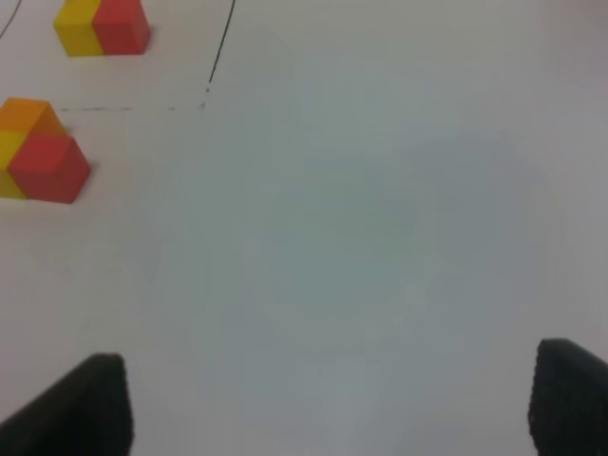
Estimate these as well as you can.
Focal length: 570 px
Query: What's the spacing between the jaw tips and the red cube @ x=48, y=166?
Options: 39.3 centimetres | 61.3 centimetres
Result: 39.3 centimetres
